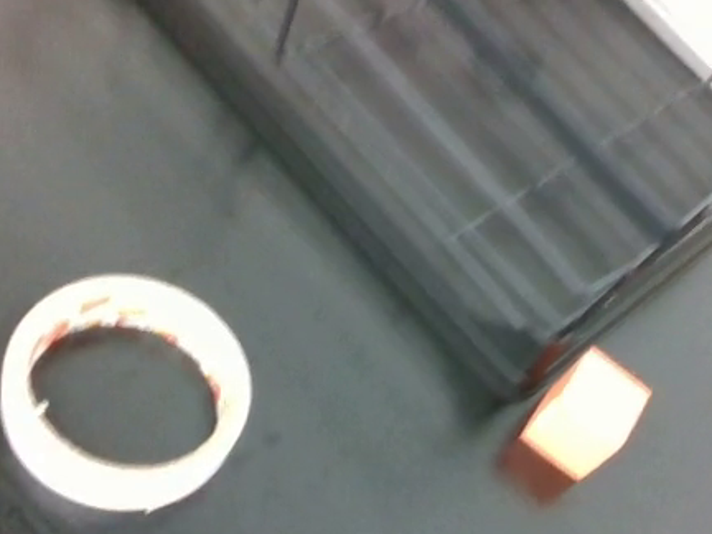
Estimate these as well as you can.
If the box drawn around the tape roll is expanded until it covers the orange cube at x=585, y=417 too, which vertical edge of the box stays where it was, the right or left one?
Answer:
Left.
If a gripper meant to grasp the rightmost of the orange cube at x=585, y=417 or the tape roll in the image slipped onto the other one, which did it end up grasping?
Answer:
The tape roll.
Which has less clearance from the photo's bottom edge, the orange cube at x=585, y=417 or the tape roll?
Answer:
The orange cube.
